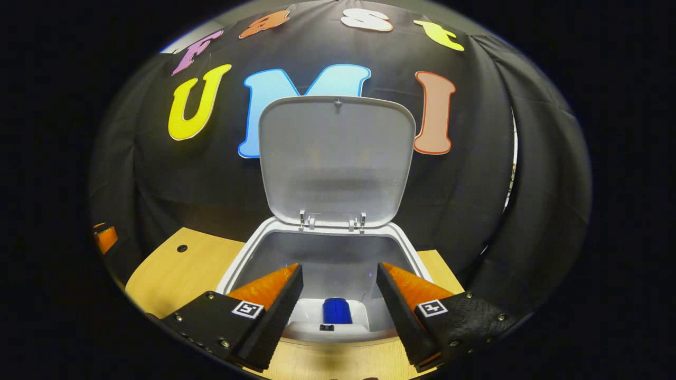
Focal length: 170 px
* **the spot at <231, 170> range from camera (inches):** 16.1
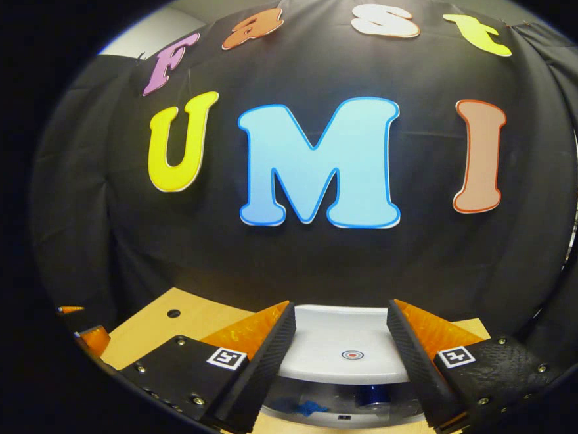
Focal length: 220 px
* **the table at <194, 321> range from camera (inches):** 21.8
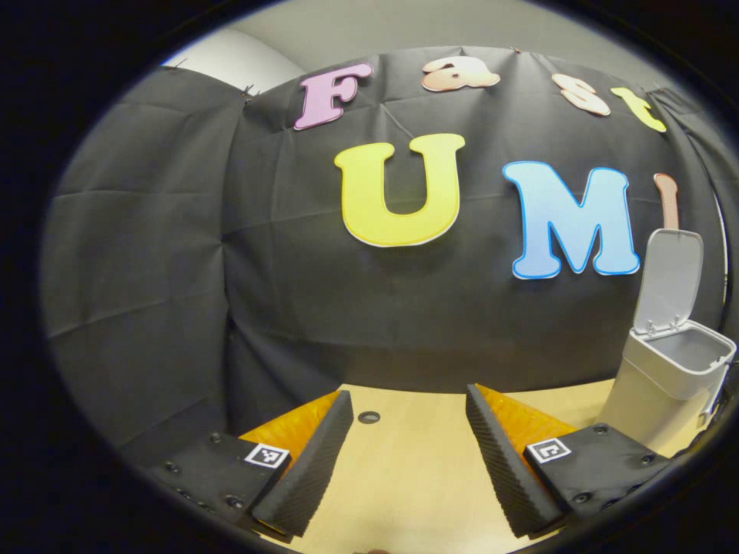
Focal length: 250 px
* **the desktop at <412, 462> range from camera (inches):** 14.6
